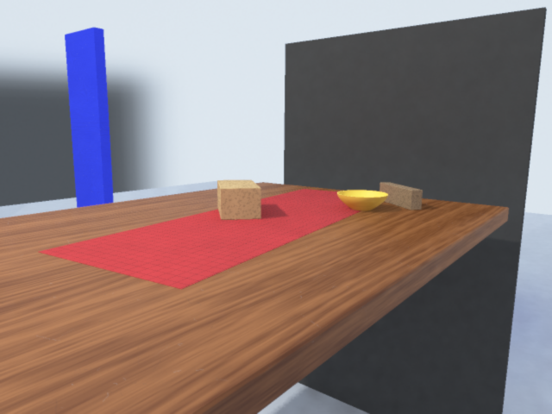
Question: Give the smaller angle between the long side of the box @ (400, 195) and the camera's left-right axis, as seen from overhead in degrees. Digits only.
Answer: 75

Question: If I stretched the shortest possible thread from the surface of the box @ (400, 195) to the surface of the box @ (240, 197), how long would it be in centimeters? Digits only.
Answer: 28.6

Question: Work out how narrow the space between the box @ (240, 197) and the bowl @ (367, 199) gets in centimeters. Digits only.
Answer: 15.7

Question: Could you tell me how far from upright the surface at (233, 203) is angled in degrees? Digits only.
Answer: 0

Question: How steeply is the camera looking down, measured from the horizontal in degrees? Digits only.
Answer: 10

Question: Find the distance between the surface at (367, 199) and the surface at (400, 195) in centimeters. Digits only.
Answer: 11.0

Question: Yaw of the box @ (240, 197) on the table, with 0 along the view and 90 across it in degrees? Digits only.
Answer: 10

